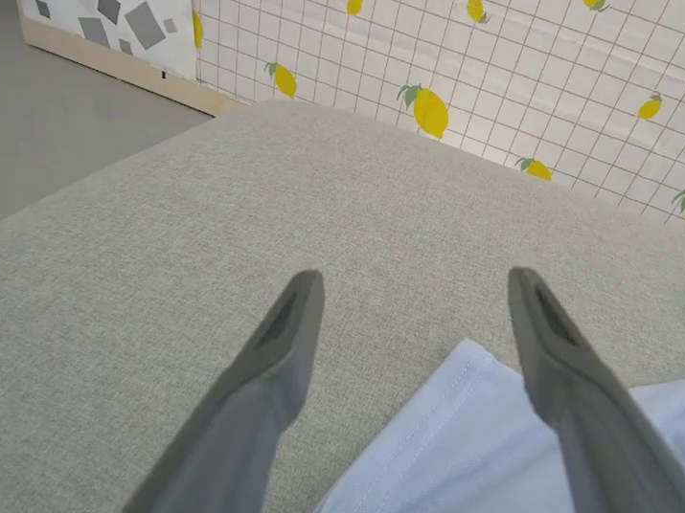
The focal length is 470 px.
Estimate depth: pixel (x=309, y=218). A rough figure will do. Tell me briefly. It's roughly 313 millimeters from the lens.
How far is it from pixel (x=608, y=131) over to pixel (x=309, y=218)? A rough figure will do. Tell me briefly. Somewhere around 750 millimeters.
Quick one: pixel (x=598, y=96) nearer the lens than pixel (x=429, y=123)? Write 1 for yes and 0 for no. 1
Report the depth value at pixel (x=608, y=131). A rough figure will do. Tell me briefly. About 812 millimeters from the camera.
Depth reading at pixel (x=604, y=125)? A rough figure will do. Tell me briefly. Roughly 810 millimeters.
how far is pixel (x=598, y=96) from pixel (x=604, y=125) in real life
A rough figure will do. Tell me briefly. The distance is about 57 millimeters.
